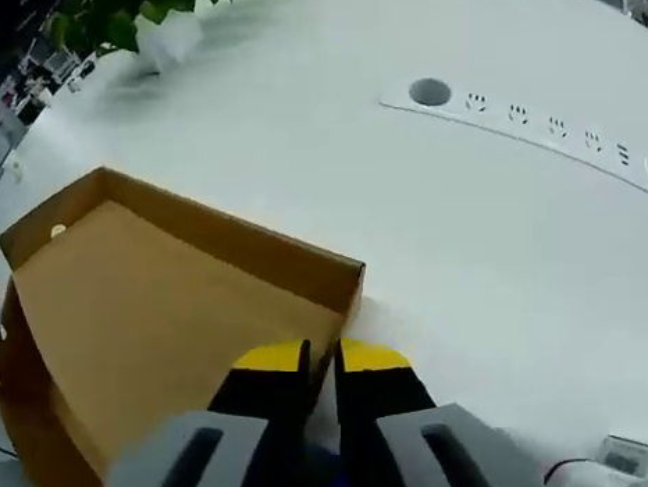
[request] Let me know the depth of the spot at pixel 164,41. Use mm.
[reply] 352 millimetres
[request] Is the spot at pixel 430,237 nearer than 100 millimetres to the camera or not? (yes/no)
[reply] No
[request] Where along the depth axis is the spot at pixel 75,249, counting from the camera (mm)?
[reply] 221 millimetres
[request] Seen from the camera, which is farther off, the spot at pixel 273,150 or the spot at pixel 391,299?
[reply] The spot at pixel 273,150
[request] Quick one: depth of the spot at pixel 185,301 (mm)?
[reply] 185 millimetres
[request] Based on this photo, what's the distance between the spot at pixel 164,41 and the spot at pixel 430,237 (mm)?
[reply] 503 millimetres
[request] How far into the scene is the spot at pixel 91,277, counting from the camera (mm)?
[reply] 203 millimetres
